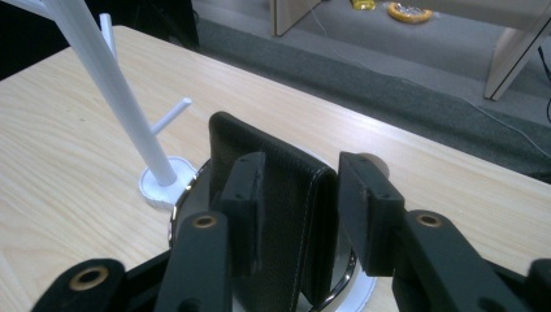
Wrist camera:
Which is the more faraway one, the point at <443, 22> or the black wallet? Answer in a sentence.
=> Comparing how far the point at <443, 22> and the black wallet are from the camera, the farther is the point at <443, 22>.
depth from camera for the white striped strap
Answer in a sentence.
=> This image doesn't seem to have a white striped strap in it.
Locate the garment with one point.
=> I can't spot any garment.
